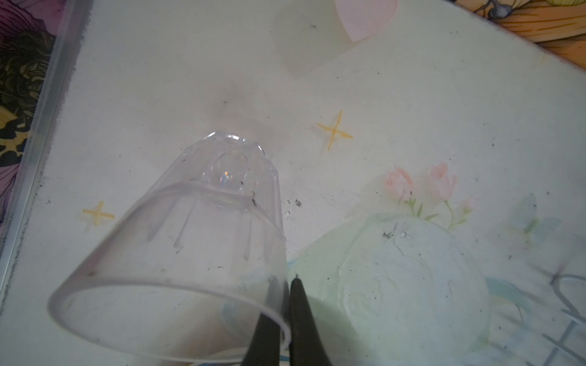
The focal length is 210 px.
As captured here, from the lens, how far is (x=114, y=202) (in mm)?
163

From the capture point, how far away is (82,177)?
0.526ft

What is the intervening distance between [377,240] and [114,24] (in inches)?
10.32

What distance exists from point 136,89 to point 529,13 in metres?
0.326

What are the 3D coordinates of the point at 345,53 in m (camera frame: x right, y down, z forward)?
(0.048, -0.092, 0.165)

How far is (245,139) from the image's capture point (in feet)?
0.539

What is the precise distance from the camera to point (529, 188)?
18.0cm

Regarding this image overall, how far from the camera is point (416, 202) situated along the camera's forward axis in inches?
6.91

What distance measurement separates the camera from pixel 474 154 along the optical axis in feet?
0.577

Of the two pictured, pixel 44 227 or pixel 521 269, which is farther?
pixel 521 269

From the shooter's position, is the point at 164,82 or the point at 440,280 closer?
the point at 164,82

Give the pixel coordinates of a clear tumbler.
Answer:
(196,228)

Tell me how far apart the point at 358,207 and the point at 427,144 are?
0.076 meters

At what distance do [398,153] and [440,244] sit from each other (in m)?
0.084

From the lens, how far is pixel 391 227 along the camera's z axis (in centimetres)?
17.6

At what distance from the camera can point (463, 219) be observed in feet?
0.587

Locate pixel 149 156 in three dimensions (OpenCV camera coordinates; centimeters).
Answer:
(-10.7, -1.4, 16.2)

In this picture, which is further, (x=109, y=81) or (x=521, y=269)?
(x=521, y=269)
